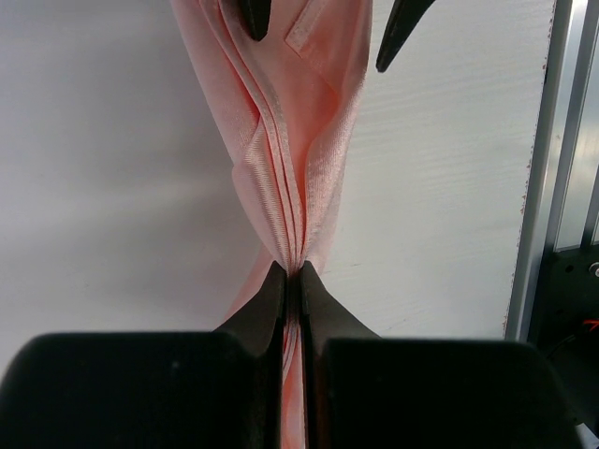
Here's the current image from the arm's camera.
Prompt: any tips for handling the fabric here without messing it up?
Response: keep a gentle, steady grip and move it slowly so it doesn't slip or snag.

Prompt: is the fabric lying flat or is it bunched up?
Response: bunched up and creased

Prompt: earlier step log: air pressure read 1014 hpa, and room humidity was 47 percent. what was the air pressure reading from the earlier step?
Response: 1014 hpa

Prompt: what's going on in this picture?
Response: a black gripper is pinching a bunched-up pink cloth above a plain pale surface, with a silvery metal strip off to the right.

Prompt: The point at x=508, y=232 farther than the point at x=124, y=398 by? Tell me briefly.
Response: The point at x=508, y=232 sits 22.9cm further back.

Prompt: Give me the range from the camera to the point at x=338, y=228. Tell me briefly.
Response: About 23.9cm from the camera.

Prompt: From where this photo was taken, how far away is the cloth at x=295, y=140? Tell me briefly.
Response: It's roughly 13.5cm from the lens.

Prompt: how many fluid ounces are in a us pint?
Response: there are 16 us fluid ounces in a us pint.

